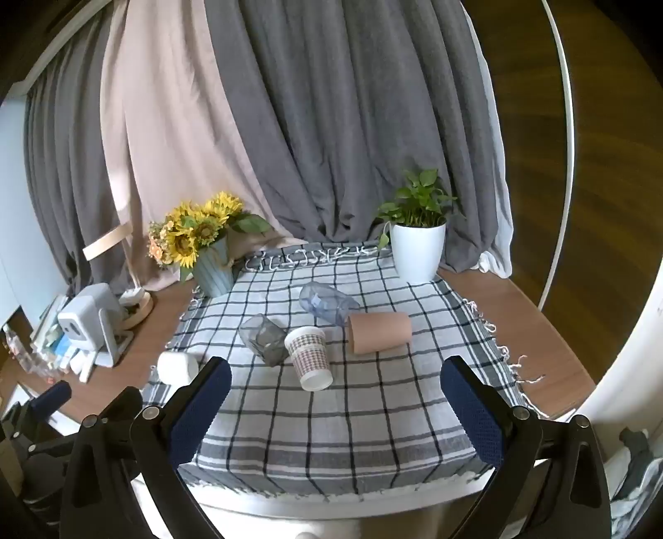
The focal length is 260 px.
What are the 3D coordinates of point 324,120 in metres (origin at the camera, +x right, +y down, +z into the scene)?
(-0.030, -0.439, 0.579)

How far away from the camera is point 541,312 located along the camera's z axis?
0.458m

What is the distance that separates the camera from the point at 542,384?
0.312 metres

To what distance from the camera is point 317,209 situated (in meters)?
0.712

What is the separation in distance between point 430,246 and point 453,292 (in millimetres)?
122

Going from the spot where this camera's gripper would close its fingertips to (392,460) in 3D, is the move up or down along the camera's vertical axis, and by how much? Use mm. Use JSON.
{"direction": "down", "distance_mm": 196}

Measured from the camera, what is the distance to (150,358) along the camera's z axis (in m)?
0.481

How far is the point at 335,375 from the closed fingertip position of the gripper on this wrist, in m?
0.310

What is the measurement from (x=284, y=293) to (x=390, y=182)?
430 millimetres

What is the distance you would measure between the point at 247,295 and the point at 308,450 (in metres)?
0.460

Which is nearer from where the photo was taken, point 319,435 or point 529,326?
point 319,435

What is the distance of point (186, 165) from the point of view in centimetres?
59.2

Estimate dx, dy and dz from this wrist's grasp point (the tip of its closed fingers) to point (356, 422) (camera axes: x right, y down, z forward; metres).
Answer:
(0.029, 0.164, 0.206)

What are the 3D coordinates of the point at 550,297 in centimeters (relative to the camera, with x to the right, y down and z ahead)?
(48.4, 2.8, 42.4)

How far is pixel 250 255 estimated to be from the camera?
771 millimetres

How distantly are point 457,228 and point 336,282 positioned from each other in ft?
1.169

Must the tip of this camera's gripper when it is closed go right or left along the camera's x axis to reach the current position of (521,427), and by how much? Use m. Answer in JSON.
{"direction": "right", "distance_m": 0.054}

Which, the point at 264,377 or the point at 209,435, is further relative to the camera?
the point at 264,377

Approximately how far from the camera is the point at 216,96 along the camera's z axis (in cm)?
52.7

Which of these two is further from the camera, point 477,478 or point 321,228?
point 321,228

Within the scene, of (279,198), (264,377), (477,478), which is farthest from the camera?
(279,198)

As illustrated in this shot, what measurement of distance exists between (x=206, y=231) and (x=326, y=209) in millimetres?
337

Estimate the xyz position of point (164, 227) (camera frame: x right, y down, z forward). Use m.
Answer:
(-0.412, -0.139, 0.504)

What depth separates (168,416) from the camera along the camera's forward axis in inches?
2.40

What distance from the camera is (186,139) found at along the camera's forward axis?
1.798ft

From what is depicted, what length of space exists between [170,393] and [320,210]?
1.974ft

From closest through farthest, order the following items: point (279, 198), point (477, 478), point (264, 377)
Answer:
point (477, 478)
point (264, 377)
point (279, 198)
